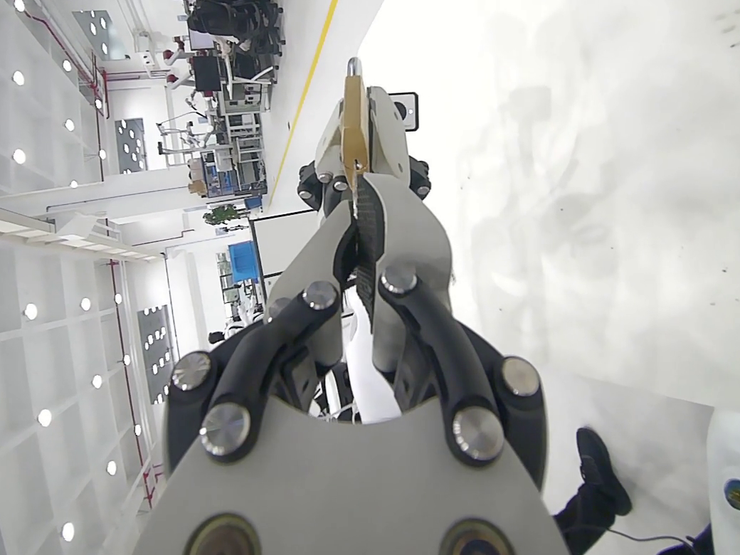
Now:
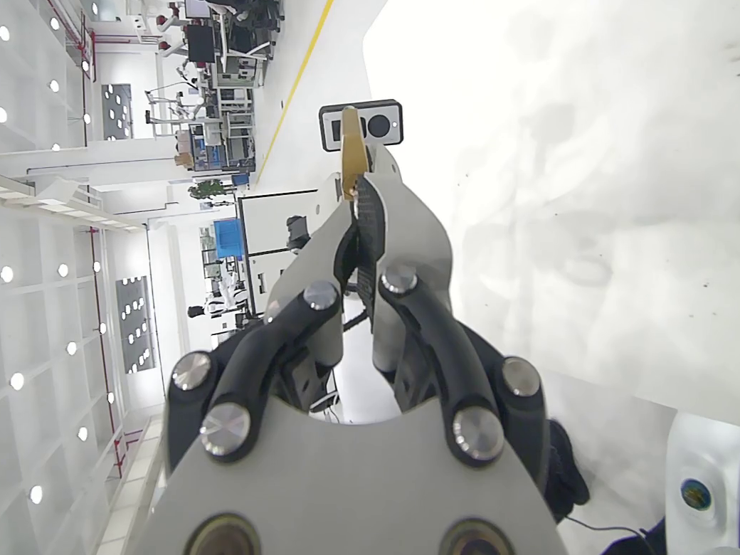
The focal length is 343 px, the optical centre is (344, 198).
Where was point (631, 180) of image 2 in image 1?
[634, 165]
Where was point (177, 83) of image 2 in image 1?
[187, 113]
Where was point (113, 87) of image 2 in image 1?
[126, 122]
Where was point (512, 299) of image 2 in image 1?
[526, 299]
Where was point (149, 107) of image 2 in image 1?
[161, 139]
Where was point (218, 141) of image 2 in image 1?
[229, 167]
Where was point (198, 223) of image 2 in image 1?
[214, 248]
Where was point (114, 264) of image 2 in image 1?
[135, 295]
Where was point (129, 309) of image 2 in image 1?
[152, 339]
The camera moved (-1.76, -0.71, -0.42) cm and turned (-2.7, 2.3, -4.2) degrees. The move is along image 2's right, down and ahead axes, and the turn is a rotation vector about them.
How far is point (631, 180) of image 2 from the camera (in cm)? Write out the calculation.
Match in image 1: (634, 165)
Lens distortion: small
With the camera's turn undone = (634, 165) rotated by (2.7, -2.3, 4.2) degrees = (614, 170)
Shift in x = 614 - 631 = -17 px
Pixels from centre = 614 - 344 = 270 px
Depth = (focal length * move right - pixels from centre * move ahead) / shift = (343 * (-1.76) - 270 * (-0.42)) / (-17) = (-603.68 - (-113.4)) / (-17) = -490.28 / (-17) = 28.8 cm
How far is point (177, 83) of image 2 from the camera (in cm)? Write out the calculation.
Match in image 1: (187, 113)
Lens distortion: small
With the camera's turn undone = (187, 113) rotated by (2.7, -2.3, 4.2) degrees = (175, 82)
Shift in x = 175 - 177 = -2 px, too small to triangulate
Estimated depth: about 593.8 cm
